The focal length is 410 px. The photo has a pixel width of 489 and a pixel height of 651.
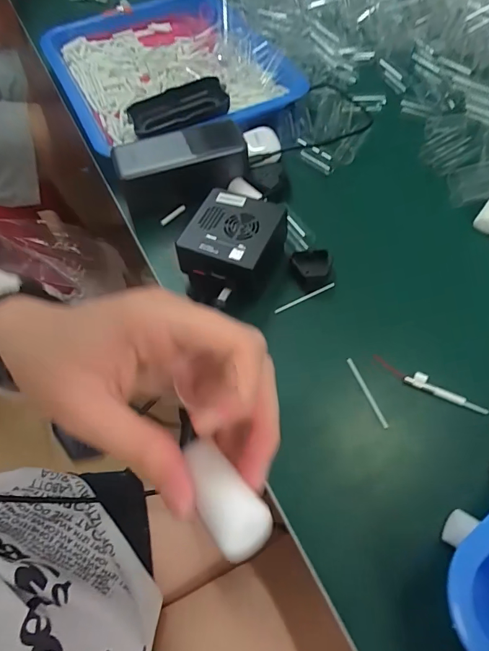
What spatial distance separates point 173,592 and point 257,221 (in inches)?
14.88

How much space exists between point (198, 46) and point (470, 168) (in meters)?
0.39

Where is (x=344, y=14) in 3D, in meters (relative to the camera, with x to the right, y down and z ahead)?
(0.145, -0.450, 0.604)

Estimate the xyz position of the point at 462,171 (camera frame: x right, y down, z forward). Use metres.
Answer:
(0.226, -0.158, 0.425)

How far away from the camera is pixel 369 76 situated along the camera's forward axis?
0.54 meters

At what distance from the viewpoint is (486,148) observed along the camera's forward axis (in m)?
0.45

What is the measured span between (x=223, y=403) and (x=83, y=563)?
0.33 metres

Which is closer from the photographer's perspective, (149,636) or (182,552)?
(149,636)

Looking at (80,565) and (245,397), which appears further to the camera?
(80,565)

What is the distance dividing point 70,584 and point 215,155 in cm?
40.1

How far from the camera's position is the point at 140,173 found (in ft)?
1.29

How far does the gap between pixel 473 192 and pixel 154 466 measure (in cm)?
40.9

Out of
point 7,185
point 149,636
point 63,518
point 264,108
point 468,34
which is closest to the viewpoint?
point 149,636

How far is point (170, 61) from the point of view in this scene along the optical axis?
0.55 metres

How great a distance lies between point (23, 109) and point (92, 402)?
872 millimetres

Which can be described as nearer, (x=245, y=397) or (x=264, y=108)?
(x=245, y=397)

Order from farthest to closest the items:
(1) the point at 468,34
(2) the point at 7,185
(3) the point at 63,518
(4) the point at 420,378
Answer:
(2) the point at 7,185
(1) the point at 468,34
(3) the point at 63,518
(4) the point at 420,378

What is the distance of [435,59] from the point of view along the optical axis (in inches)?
20.98

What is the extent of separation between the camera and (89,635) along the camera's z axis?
1.097 feet

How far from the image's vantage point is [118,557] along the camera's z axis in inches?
15.42

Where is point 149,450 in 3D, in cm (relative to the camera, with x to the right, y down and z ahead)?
(-3.5, 4.6, 14.8)

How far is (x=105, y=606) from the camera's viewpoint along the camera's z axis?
13.47 inches

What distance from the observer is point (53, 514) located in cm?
39.5
